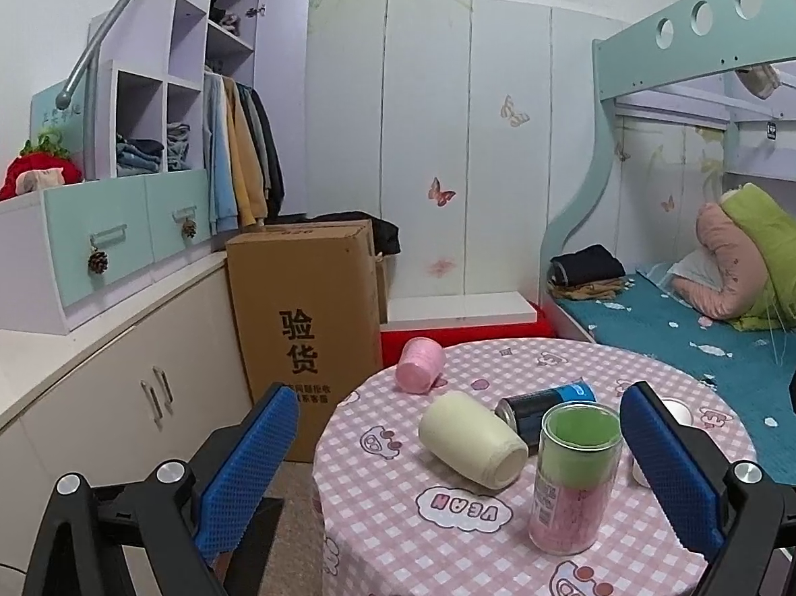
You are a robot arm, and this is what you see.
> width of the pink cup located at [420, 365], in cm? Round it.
7 centimeters
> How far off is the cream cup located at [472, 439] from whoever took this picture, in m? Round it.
0.39 meters
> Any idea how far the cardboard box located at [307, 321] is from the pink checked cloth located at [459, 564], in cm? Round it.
102 centimeters
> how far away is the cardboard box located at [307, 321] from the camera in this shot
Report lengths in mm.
1200 millimeters
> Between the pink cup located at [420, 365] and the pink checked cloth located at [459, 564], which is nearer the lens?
The pink checked cloth
